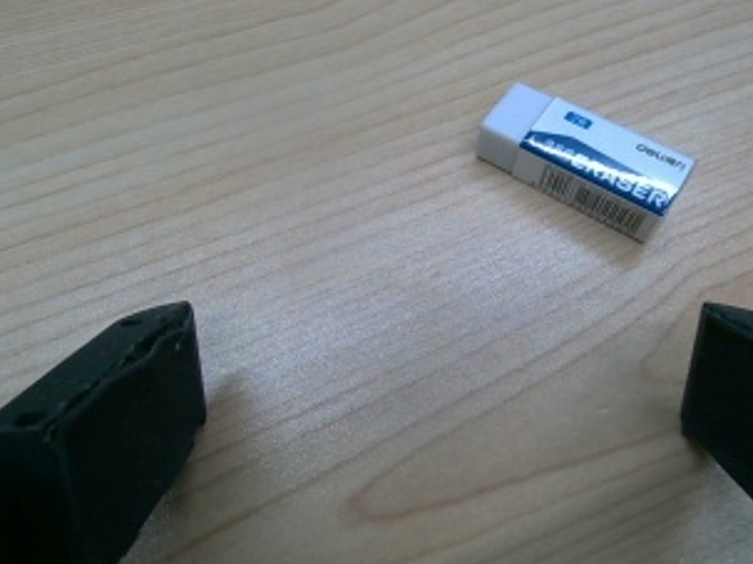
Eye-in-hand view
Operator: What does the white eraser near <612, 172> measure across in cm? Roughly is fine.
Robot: 2 cm.
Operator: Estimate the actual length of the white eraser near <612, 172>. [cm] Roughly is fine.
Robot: 4 cm.
